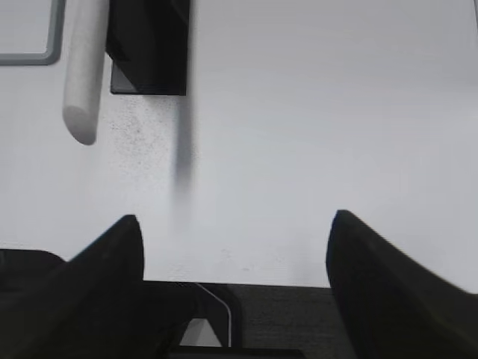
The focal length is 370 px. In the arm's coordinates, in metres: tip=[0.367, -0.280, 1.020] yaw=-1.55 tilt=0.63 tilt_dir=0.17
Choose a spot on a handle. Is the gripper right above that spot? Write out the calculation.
Handle: pixel (84, 68)
Spot straight below the gripper: (258, 238)
Error right in the picture ≈ -0.104 m
Error up in the picture ≈ 0.108 m
Picture right, in the arm's axes = (cos(yaw), sin(yaw)) = (cos(-1.55), sin(-1.55)) = (0.021, -1.000)
Picture up, in the arm's axes = (-sin(yaw), cos(yaw)) = (1.000, 0.021)
Move = error right × picture right + error up × picture up = -0.104 × (0.021, -1.000) + 0.108 × (1.000, 0.021) = (0.106, 0.106) m
Goal = tip + move = (0.367, -0.280) + (0.106, 0.106) = (0.473, -0.174) m
Length of the move = √(0.106² + 0.106²) = 0.150 m
Lined up (within 0.02 m)? 0.150 ≥ 0.02, so no
